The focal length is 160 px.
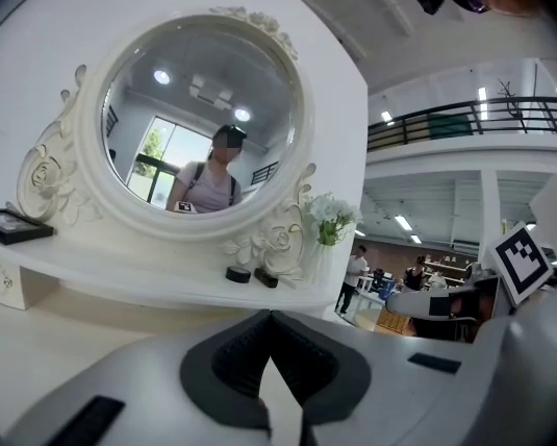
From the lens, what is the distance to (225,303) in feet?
0.625

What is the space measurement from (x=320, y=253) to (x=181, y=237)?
0.354 metres

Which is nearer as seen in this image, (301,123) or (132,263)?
(132,263)

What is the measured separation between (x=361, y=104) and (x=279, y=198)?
0.811 metres

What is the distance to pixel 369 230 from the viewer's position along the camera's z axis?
4586 mm

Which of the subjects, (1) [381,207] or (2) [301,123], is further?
(1) [381,207]

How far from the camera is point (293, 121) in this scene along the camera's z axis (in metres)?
0.403

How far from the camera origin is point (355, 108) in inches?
25.29

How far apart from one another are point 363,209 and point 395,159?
6.555 ft

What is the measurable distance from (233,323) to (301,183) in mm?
370

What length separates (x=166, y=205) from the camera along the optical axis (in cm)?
25.7

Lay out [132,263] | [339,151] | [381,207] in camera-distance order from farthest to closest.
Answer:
1. [381,207]
2. [339,151]
3. [132,263]

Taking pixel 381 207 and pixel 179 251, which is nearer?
pixel 179 251

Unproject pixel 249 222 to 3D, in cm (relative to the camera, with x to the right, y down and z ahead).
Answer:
(-6.0, -0.1, 31.9)

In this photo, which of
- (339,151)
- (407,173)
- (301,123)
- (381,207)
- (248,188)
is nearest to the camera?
(248,188)

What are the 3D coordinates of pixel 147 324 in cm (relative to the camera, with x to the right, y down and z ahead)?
(-21.0, 16.2, 17.4)

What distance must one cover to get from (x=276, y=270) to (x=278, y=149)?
1.011 feet

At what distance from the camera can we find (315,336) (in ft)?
0.230

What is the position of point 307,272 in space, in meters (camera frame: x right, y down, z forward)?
(0.085, 0.142, 0.435)

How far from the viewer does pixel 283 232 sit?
36.6cm

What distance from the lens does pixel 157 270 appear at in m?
0.204

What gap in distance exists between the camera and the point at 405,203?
10.305ft

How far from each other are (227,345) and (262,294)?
0.658ft
